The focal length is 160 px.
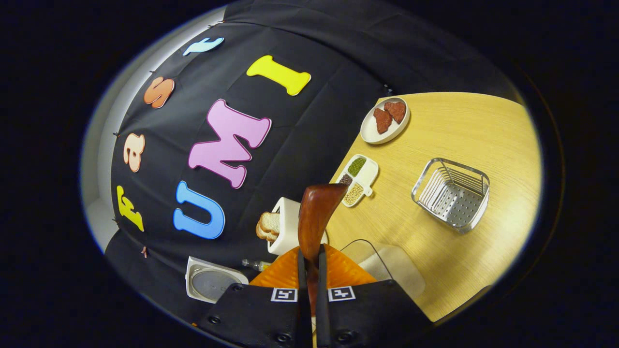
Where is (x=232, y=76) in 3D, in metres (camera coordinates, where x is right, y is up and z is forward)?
(-0.363, 0.542, 0.504)

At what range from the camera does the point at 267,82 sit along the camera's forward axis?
1.818 ft

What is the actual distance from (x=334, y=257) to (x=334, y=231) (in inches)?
13.94

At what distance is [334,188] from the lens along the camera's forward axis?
0.10m

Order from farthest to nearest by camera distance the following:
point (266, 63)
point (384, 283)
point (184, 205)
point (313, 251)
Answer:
point (184, 205), point (266, 63), point (313, 251), point (384, 283)

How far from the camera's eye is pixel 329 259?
4.21 inches

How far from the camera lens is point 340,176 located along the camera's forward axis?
21.08 inches

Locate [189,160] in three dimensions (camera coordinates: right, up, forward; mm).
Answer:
(-566, 93, 556)

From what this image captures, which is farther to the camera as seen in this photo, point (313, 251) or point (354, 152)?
point (354, 152)

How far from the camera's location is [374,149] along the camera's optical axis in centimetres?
44.3

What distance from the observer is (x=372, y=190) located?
360mm

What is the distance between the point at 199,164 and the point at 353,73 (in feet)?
3.01

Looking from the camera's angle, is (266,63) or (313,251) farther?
(266,63)

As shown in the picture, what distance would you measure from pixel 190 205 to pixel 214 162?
30.9 cm

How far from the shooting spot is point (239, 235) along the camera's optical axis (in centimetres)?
71.2

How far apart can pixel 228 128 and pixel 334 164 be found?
51.4cm

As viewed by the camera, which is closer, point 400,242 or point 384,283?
point 384,283

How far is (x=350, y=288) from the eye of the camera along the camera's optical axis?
63 mm

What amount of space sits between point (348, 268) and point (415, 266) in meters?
0.20

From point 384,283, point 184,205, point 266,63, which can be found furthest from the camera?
point 184,205

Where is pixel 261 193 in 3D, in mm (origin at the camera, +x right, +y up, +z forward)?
(-220, -80, 681)

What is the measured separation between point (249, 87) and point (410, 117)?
64.7cm

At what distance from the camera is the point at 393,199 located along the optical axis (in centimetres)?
30.7
